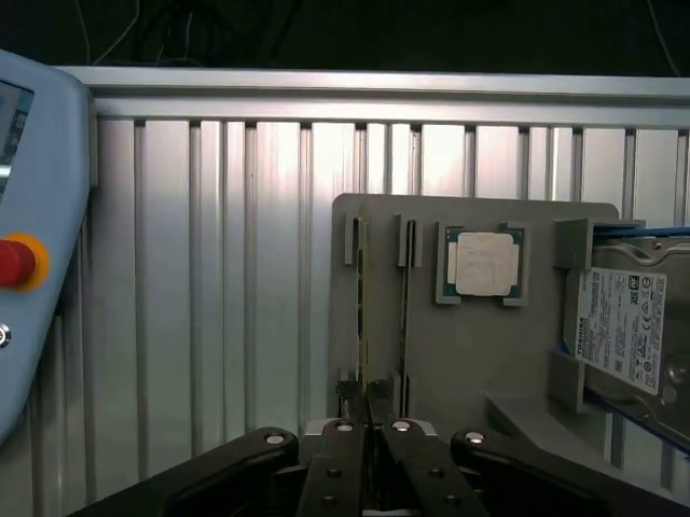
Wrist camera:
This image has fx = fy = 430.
Input: Can you tell if the spot at pixel (182,215) is more than 0.4 meters away from the camera? (yes/no)
Output: No
Input: Can you tell if the spot at pixel (127,138) is more than 0.7 meters away from the camera? (yes/no)
Output: No
Input: Can you tell if the spot at pixel (372,15) is more than 2 meters away from the camera? (yes/no)
Output: No
Input: Can you tell if the spot at pixel (35,218) is more than 0.61 meters away from the camera? (yes/no)
Output: No
Input: Can you tell if the spot at pixel (460,407) is more than 0.15 meters away from the camera? (yes/no)
Output: Yes
